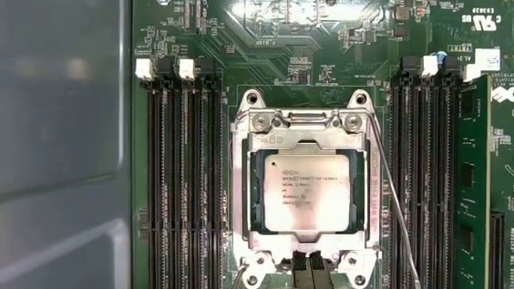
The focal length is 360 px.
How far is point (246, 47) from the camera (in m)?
0.188
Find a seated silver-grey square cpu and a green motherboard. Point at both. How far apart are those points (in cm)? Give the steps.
Seated silver-grey square cpu: at (306, 183), depth ≈ 18.1 cm
Green motherboard: at (422, 16), depth ≈ 18.9 cm
Offset in the image plane ≈ 10.6 cm
Depth offset = 18.9 − 18.1 = 0.8 cm
Distance = √(offset in the image plane² + depth offset²) = √(10.6² + 0.8²) = 10.6 cm
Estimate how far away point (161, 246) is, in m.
0.189
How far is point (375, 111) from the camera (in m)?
0.189
